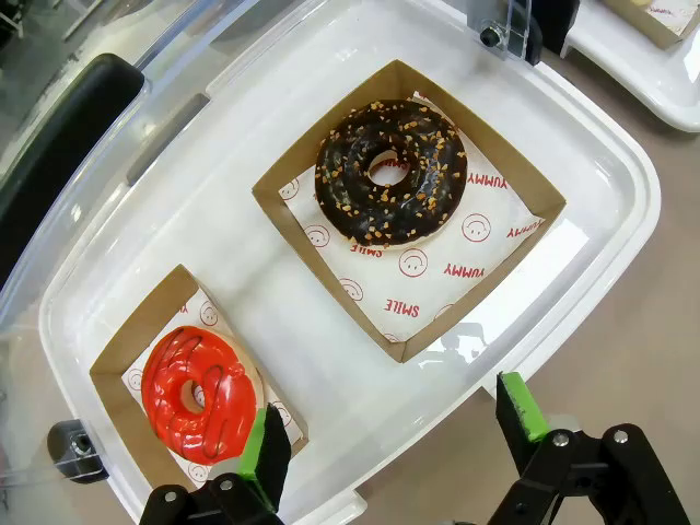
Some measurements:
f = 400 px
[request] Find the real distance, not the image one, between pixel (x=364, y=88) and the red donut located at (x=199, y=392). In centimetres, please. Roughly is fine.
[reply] Approximately 23 centimetres
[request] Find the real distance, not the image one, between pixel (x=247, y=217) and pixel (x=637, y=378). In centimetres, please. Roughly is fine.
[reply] Approximately 29 centimetres
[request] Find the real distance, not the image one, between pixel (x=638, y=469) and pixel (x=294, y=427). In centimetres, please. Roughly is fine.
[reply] Approximately 20 centimetres
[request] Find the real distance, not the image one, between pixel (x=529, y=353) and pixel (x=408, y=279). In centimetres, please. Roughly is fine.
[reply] Approximately 9 centimetres
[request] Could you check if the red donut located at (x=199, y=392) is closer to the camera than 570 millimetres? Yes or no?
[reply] Yes
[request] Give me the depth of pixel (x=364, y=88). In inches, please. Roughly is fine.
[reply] Approximately 9 inches
